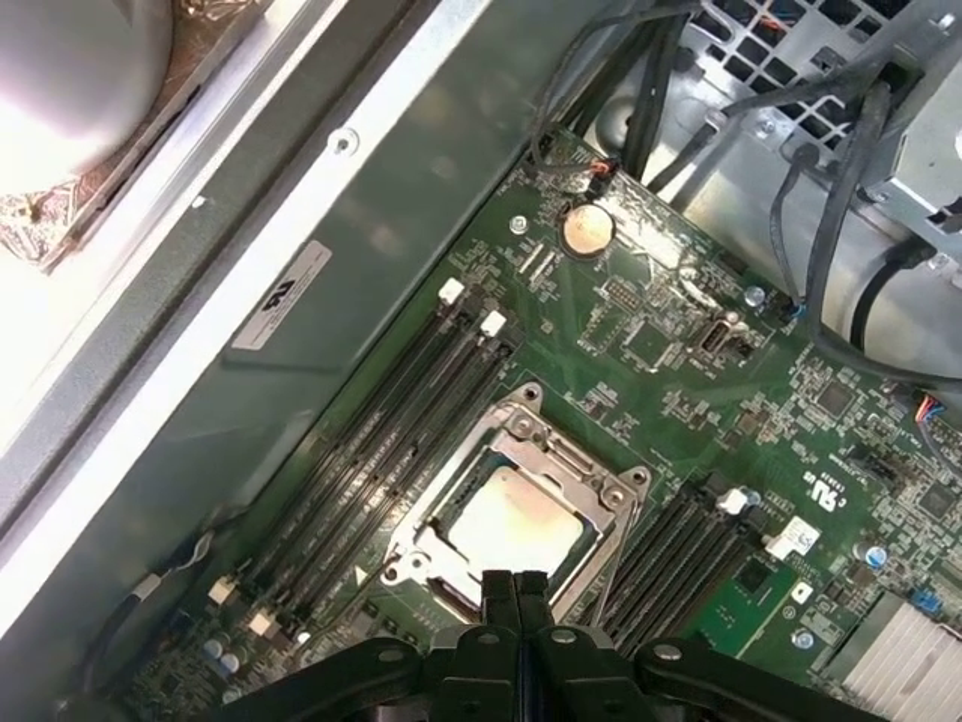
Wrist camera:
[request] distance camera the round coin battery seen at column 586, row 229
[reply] Roughly 23.9cm.
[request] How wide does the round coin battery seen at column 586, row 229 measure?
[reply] About 2.3cm.
